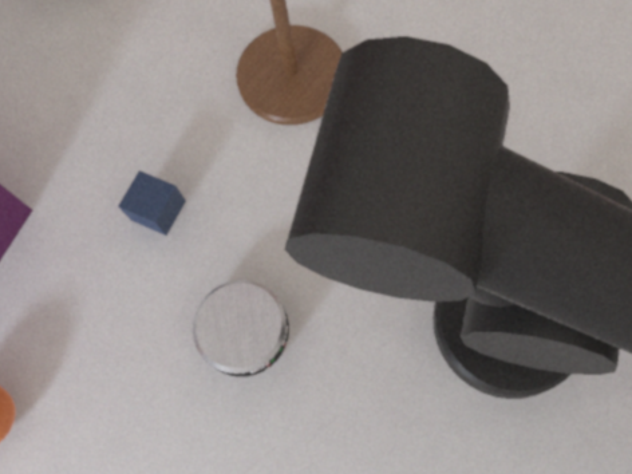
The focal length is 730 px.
**Question:** From this vantage point, how far off is the spot at (534, 180)?
Options: 90 in | 16 in | 50 in | 28 in
**Answer:** 16 in

**Question:** How much distance separates the camera from the cube at (153, 202)?
Options: 28 in | 13 in
**Answer:** 28 in

**Question:** Give me the range from the camera to the can at (241, 328).
Options: 26 in | 45 in
**Answer:** 26 in

**Question:** Estimate how far from the lens the spot at (417, 352) is.
Options: 27 in | 15 in
**Answer:** 27 in

